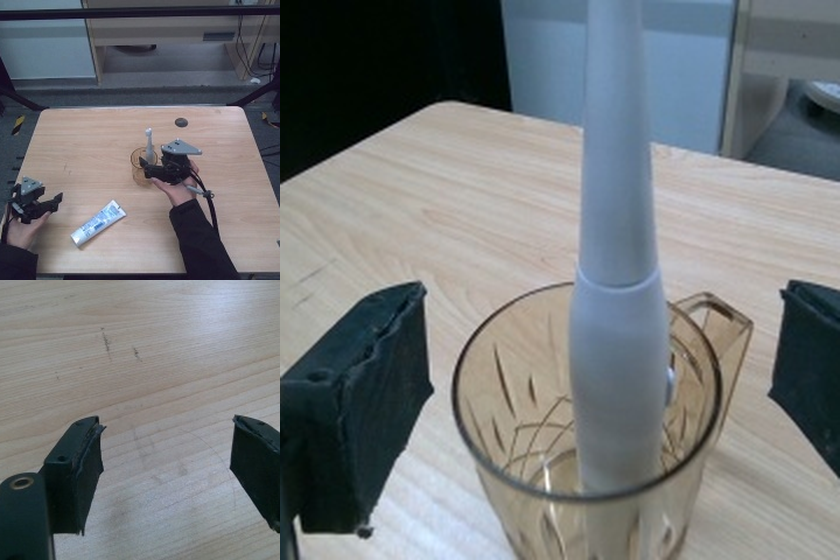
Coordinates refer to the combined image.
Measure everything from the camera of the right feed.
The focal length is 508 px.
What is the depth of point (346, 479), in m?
0.067
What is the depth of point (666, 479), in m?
0.117
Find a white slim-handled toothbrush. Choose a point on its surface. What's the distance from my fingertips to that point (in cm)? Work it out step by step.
Where the fingertips would meet: at (598, 318), depth: about 11.2 cm
White slim-handled toothbrush: at (616, 255), depth: about 9.9 cm
Forward = object depth - fingertip depth = 9.9 - 11.2 = -1.3 cm
Right of the fingertips: about 0.3 cm
Down from the fingertips: about -1.3 cm
Distance = sqrt(forward^2 + right^2 + down^2) = sqrt((-1.3)^2 + 0.3^2 + (-1.3)^2) = 1.9 cm
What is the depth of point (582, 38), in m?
1.431
